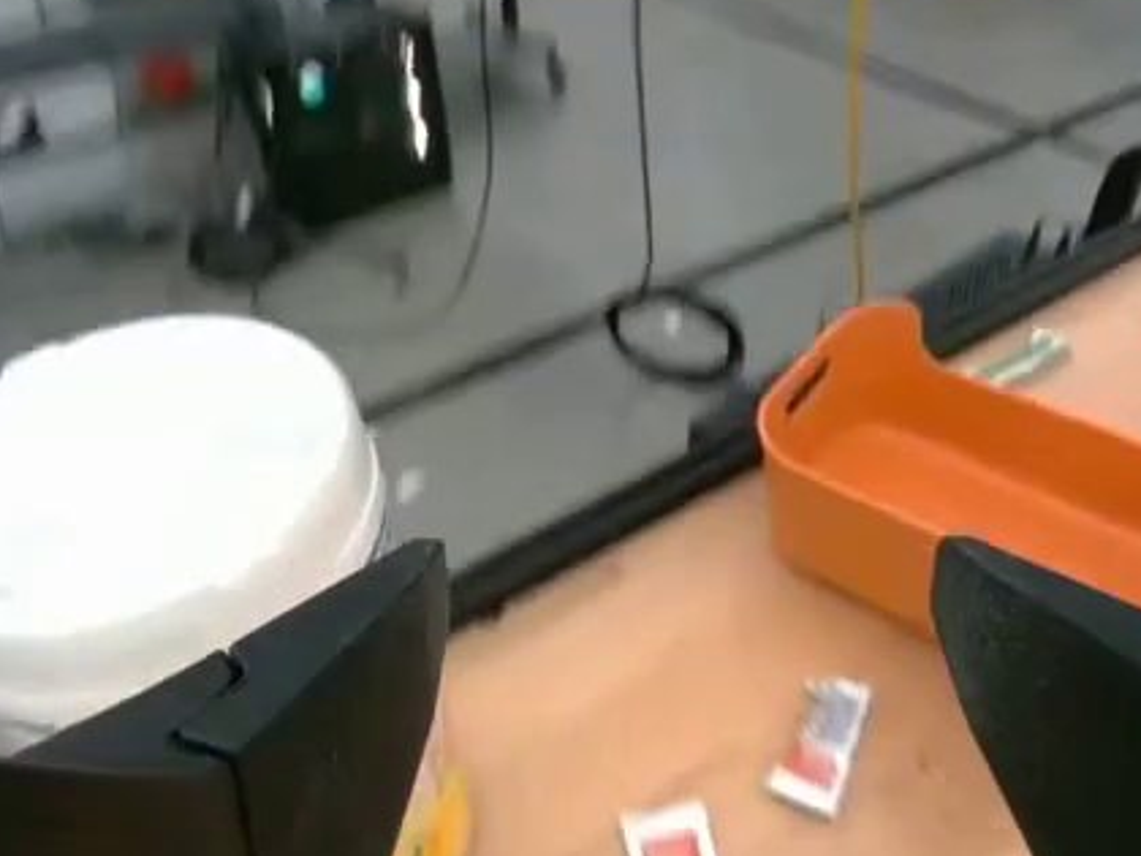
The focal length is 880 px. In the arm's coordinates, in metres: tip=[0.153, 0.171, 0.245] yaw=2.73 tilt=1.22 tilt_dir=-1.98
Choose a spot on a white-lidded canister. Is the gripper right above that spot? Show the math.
White-lidded canister: at (137, 504)
Spot straight below the gripper: below the image
Error right in the image: about -0.112 m
Error up in the image: about 0.059 m
Image right, in the arm's axes = (cos(yaw), sin(yaw)) = (cos(2.73), sin(2.73)) = (-0.916, 0.400)
Image up, in the arm's axes = (-sin(yaw), cos(yaw)) = (-0.400, -0.916)
Move = error right * image right + error up * image up = -0.112 * (-0.916, 0.400) + 0.059 * (-0.400, -0.916) = (0.079, -0.099) m
New position = tip + move = (0.153, 0.171) + (0.079, -0.099) = (0.232, 0.072) m
Length of the move = sqrt(0.079^2 + (-0.099)^2) = 0.127 m
Lined up (within 0.02 m)? 0.127 >= 0.02, so no
